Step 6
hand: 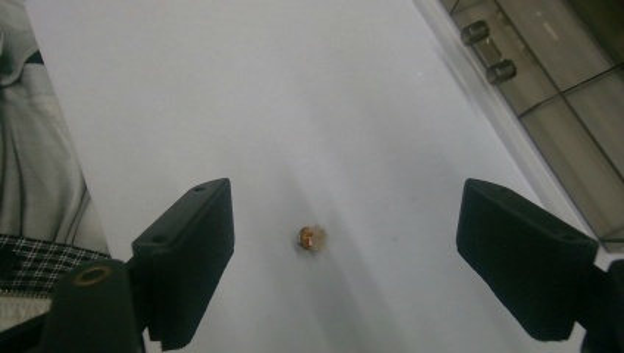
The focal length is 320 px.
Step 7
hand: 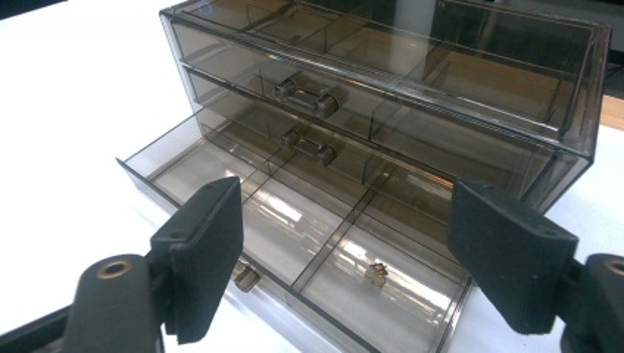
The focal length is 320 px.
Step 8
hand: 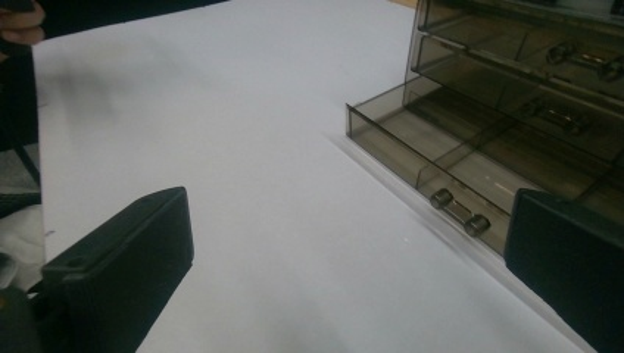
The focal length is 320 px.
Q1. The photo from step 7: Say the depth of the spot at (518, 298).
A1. approx. 6.8 centimeters

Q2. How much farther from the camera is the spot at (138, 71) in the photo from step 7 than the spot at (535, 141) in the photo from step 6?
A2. 19.3 centimeters

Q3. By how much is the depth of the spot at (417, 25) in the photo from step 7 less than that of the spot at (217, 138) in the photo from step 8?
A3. 3.9 centimeters

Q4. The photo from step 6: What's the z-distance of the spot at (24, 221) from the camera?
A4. approx. 20.7 centimeters

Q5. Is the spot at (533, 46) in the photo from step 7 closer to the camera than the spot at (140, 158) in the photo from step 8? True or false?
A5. true

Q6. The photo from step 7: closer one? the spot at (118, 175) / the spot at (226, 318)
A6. the spot at (226, 318)

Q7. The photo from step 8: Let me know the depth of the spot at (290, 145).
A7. approx. 26.3 centimeters

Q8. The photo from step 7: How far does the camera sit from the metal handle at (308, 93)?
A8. approx. 16.5 centimeters

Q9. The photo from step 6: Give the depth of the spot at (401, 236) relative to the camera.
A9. approx. 15.6 centimeters

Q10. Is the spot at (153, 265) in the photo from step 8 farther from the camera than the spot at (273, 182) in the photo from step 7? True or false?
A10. false

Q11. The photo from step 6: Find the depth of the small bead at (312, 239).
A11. approx. 15.3 centimeters

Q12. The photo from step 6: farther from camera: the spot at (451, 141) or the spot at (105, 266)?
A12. the spot at (451, 141)

